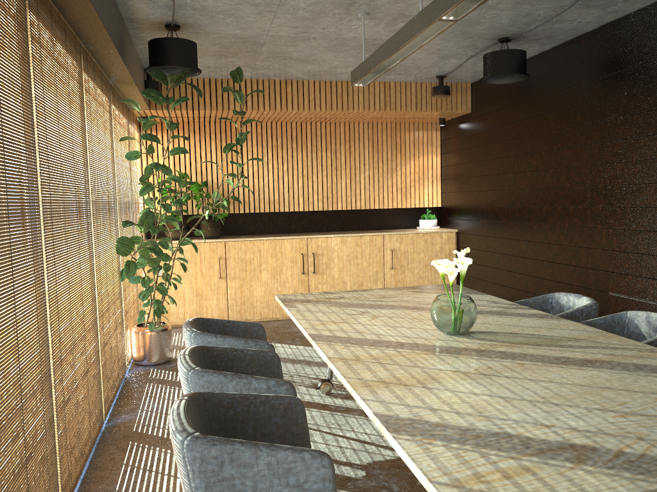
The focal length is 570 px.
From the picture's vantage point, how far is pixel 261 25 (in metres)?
5.45

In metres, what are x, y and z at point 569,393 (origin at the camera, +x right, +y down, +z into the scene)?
(1.06, 0.65, 2.51)

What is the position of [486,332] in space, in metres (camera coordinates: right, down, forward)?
(1.01, 0.56, 3.65)

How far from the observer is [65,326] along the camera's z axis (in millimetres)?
3533

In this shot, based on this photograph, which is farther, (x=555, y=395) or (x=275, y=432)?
(x=275, y=432)

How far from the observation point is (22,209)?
9.07 feet

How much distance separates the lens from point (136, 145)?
8.13 m

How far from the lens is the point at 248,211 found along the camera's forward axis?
906 centimetres

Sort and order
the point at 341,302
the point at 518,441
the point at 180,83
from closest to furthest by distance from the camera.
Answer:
the point at 518,441, the point at 341,302, the point at 180,83

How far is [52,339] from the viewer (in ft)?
10.5

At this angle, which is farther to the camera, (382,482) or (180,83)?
(180,83)

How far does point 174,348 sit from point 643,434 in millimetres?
5984

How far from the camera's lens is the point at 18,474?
255 cm

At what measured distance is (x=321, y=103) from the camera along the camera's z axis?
26.4 feet

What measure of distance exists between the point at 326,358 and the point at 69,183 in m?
2.10

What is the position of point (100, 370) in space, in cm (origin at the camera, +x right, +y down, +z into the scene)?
(-184, 101, 458)

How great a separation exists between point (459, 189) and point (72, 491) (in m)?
7.09

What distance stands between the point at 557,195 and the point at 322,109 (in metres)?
3.39

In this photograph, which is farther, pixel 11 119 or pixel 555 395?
pixel 11 119

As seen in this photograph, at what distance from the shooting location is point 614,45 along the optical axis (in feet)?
18.4

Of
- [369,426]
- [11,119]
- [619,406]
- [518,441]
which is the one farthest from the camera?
[369,426]

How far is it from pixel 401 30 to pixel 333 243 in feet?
16.3

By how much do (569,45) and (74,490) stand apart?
20.6 feet
